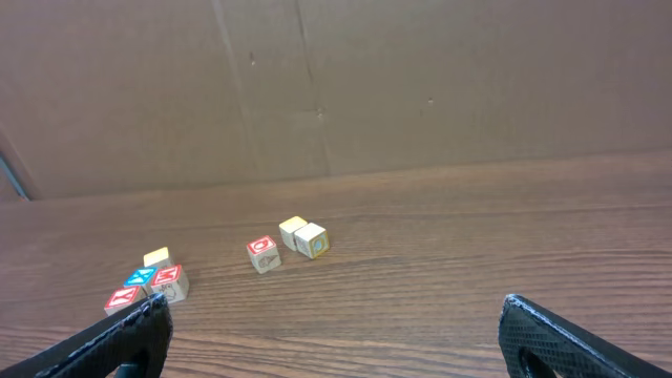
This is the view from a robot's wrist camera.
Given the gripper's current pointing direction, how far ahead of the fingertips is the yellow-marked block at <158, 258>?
28.5 centimeters more.
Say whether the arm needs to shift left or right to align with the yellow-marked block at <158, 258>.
Left, I think.
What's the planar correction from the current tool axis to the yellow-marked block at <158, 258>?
You'd move 22.8 centimeters to the left and 19.3 centimeters down.
